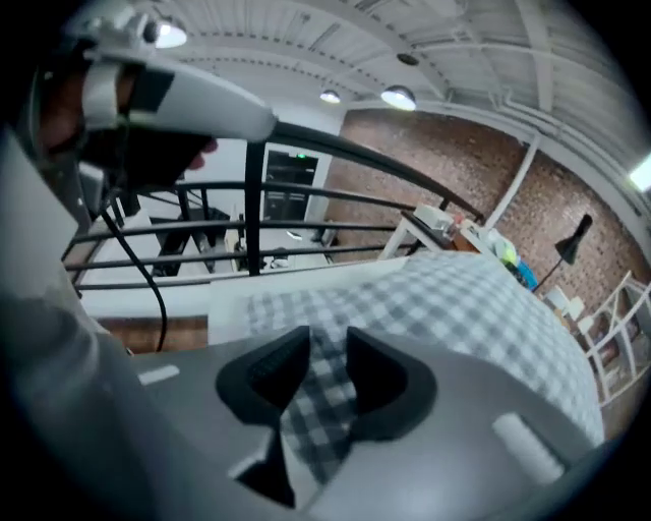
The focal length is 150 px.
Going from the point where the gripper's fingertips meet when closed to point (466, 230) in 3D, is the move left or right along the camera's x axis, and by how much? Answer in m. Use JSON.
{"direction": "right", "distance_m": 0.606}

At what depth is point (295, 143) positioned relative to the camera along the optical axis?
1.520ft

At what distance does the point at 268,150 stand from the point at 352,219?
3850 mm

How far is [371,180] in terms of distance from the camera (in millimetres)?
3928

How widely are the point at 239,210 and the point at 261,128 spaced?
6357 mm

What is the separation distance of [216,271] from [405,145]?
5793 millimetres

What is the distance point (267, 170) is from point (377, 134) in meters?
3.99

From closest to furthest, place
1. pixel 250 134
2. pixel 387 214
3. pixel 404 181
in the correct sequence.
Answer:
pixel 250 134 < pixel 404 181 < pixel 387 214

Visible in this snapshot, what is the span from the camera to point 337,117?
459.1cm

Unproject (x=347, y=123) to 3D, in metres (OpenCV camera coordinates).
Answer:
(0.761, -4.797, 4.642)

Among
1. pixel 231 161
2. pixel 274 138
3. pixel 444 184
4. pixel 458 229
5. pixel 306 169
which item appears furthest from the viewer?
pixel 306 169

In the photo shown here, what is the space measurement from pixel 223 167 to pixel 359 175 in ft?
14.63

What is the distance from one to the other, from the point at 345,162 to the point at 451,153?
3578mm

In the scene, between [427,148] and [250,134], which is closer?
[250,134]

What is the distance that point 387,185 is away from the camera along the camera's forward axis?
3.49 metres

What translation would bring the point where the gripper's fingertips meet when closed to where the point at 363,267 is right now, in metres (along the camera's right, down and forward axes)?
(0.085, -0.024, 0.213)

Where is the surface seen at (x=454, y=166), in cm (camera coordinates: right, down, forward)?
(227.6, -155.9, 204.9)

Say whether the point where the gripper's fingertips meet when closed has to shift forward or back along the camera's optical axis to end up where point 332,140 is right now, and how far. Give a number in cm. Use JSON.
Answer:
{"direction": "forward", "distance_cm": 37.8}

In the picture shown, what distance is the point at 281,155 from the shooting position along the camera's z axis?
4916 mm

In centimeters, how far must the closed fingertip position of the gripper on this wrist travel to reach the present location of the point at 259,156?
54.6

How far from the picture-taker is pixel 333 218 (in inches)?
230.69

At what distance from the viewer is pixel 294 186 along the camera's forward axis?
594 millimetres

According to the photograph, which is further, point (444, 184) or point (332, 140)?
point (444, 184)

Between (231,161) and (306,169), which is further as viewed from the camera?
(306,169)

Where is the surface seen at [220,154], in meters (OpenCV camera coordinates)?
(-3.390, -3.168, 3.797)

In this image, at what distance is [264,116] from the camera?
2.42 inches

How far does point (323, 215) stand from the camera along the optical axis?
638.2 cm
